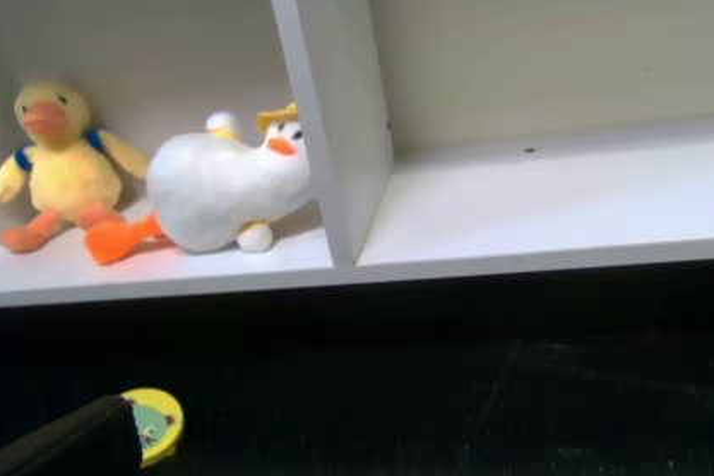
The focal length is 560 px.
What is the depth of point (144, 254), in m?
0.375
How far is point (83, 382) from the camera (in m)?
0.417
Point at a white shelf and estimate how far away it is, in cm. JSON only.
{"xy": [331, 100], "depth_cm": 30.1}
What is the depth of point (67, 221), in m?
0.436
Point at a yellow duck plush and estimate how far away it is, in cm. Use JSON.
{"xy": [57, 170], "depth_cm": 42.3}
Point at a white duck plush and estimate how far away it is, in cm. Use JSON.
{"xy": [221, 190], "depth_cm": 34.3}
